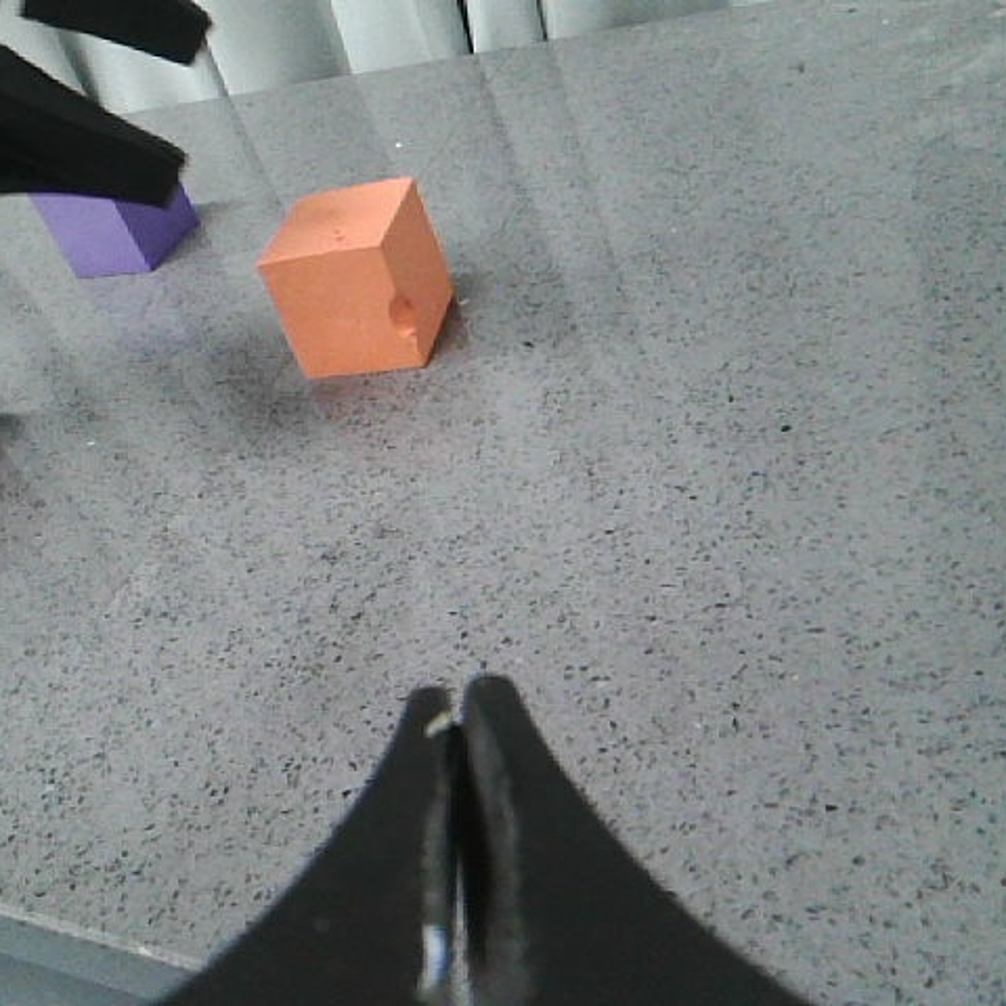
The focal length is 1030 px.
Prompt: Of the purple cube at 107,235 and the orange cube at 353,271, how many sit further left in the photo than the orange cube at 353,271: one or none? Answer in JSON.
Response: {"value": "one"}

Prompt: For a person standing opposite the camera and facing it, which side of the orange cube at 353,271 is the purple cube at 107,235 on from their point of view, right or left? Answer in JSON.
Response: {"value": "right"}

